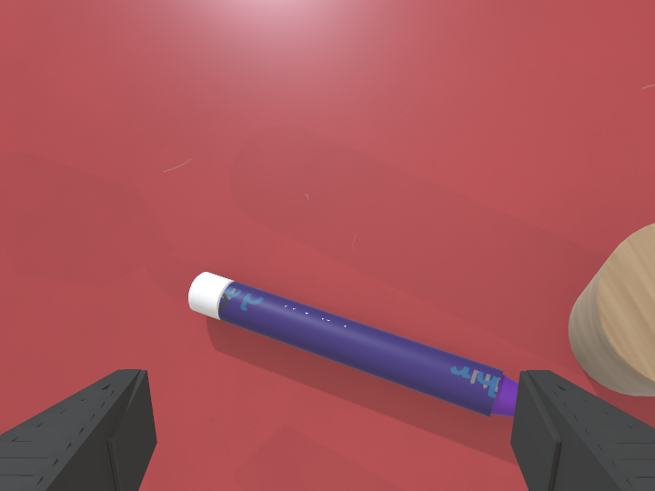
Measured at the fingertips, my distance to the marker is 70 mm.
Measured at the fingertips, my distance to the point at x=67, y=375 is 150 mm.
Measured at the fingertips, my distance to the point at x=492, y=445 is 87 mm.
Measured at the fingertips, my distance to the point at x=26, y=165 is 202 mm.
